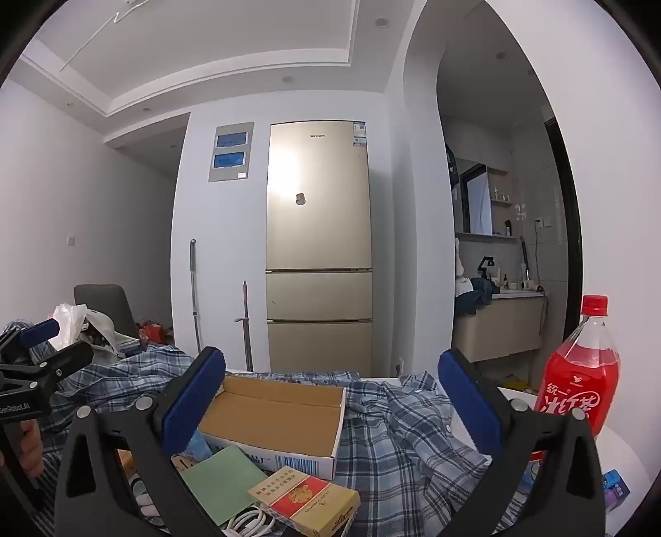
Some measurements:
**Figure out whether the spot at x=497, y=248 or the spot at x=352, y=333 is nearer the camera.**
the spot at x=352, y=333

**Could you check which is nearer to the camera, the spot at x=417, y=431 or the spot at x=162, y=200?**
the spot at x=417, y=431

**From the camera, how far is the spot at x=155, y=182, in metres?**
2.80 m

**Please determine how far apart the spot at x=497, y=248 and the spot at x=162, y=200 are. Give it in metres.**
4.10 m

**What's the camera depth reading for the spot at x=442, y=86, in metres?**
1.35 m

